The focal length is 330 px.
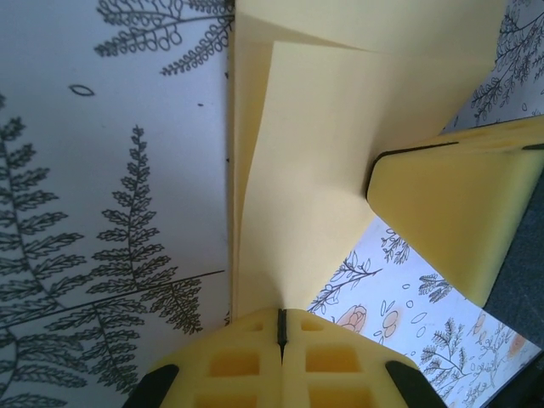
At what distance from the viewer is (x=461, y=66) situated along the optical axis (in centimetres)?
10.2

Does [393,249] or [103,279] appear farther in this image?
[393,249]

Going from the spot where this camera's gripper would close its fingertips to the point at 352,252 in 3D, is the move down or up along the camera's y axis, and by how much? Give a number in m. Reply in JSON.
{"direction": "up", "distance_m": 0.019}

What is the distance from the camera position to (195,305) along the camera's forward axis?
7.8cm

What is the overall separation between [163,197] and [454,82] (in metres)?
0.094

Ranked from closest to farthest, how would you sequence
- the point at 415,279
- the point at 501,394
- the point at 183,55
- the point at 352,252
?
the point at 183,55
the point at 352,252
the point at 415,279
the point at 501,394

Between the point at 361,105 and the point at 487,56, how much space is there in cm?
5.9

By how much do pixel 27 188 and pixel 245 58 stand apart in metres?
0.044

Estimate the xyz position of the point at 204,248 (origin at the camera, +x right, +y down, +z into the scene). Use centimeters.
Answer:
(-1.6, 1.0, 7.4)

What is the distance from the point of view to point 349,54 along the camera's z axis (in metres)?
0.078

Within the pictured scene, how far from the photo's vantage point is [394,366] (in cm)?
6.2

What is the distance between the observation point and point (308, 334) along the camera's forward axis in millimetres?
75

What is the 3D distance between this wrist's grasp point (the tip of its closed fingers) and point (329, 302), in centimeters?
2.0

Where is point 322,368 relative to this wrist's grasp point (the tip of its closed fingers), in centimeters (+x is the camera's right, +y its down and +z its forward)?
(0.9, 0.2, -2.1)

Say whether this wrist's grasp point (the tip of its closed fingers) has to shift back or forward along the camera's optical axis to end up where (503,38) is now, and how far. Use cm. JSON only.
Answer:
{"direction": "forward", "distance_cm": 2.0}

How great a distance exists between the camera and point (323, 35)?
0.237ft

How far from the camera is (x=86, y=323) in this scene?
0.212 ft

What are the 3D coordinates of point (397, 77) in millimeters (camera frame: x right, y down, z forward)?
(33, -34, 89)

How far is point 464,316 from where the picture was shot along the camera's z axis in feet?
0.585

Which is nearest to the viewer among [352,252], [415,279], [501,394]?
[352,252]

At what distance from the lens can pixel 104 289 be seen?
2.54 inches

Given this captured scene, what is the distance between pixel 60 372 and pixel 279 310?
50 millimetres

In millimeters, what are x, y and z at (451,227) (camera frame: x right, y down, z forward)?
(40, 5, 74)

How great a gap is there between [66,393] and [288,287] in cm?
5.5

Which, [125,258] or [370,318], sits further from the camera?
[370,318]

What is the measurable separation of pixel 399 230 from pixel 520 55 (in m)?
0.094

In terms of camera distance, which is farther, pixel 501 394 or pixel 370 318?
pixel 501 394
